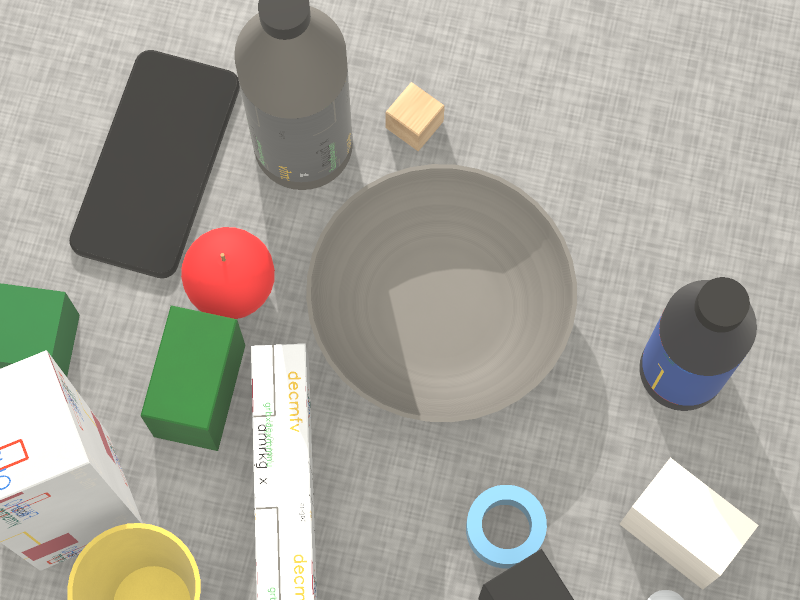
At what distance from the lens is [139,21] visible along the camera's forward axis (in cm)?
119.9

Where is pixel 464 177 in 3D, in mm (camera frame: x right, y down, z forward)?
(43, -82, 1128)

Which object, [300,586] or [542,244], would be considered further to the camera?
[542,244]

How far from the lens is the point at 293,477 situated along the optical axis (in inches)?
41.53

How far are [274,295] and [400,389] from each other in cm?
11.1

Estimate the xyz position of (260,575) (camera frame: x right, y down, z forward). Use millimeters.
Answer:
(-86, 170, 1037)

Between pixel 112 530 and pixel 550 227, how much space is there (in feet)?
1.133

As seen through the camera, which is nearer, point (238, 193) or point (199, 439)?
point (199, 439)

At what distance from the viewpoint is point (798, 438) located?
1109mm

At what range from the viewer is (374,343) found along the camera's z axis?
1122 mm

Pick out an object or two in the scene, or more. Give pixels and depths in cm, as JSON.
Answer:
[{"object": "block", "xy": [193, 378], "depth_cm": 105.6}]

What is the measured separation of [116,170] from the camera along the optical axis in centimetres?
115.6

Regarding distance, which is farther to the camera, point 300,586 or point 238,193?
point 238,193

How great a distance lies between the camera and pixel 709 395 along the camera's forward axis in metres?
1.083

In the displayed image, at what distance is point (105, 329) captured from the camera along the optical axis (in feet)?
3.711

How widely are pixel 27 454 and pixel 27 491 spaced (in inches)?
0.78

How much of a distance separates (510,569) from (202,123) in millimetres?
382

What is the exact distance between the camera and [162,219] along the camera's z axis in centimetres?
114.6
